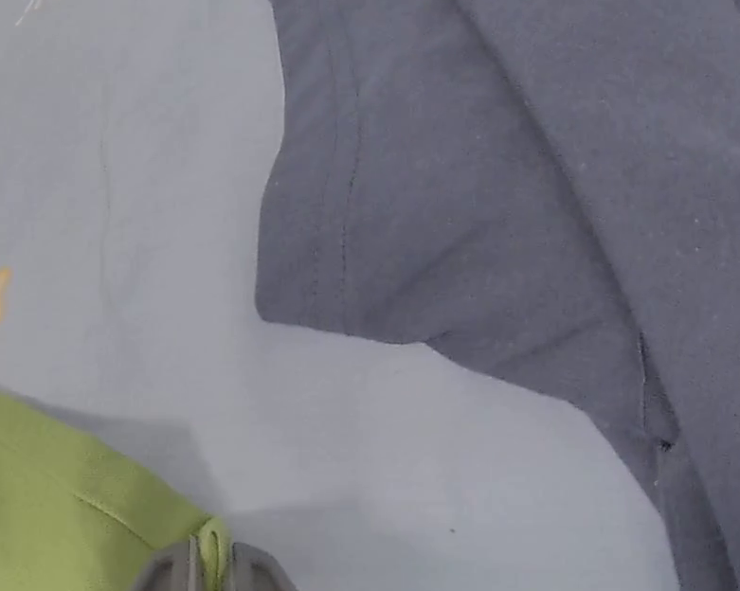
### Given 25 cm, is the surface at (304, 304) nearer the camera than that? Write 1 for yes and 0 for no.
1

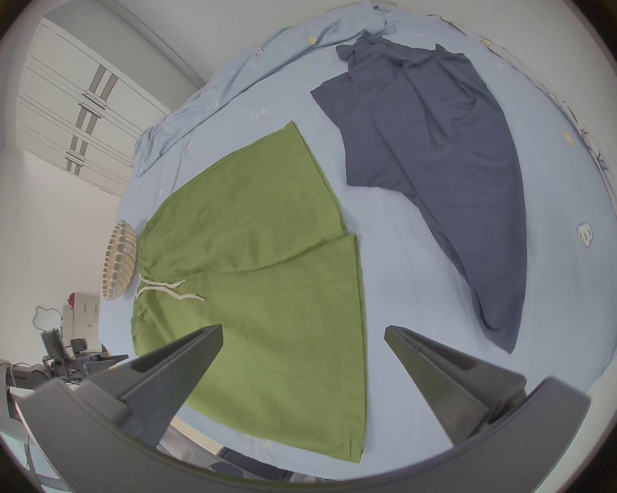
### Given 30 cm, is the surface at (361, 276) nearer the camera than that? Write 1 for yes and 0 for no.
1

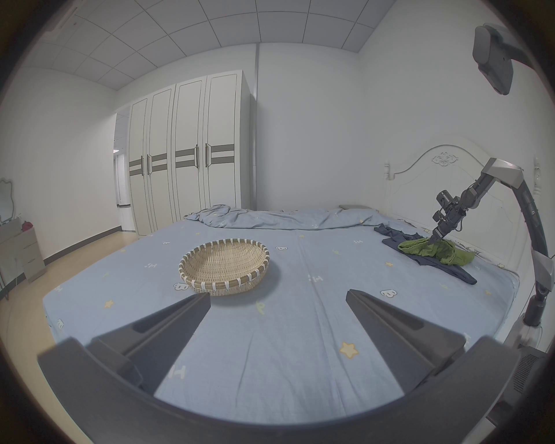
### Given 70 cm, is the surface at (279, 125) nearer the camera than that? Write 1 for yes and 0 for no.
0

